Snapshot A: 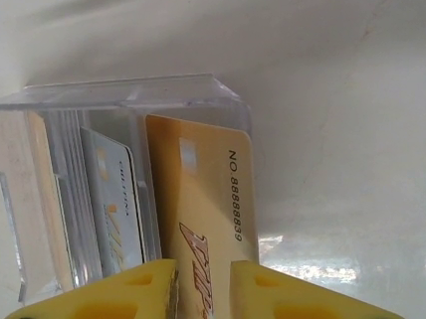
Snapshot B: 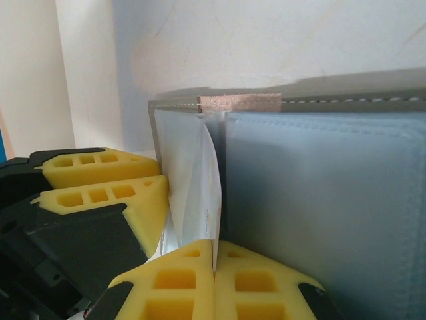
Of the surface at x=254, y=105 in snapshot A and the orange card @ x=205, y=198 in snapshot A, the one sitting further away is the surface at x=254, y=105 in snapshot A.
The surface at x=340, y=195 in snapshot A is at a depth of 160 mm.
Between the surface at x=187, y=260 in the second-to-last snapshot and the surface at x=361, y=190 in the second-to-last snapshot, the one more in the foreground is the surface at x=187, y=260 in the second-to-last snapshot.
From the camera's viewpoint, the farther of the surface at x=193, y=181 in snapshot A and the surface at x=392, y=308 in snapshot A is the surface at x=392, y=308 in snapshot A.
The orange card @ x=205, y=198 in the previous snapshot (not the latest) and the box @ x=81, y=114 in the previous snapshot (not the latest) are 64 mm apart.
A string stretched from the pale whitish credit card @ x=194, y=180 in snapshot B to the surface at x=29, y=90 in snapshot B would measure 594 mm.
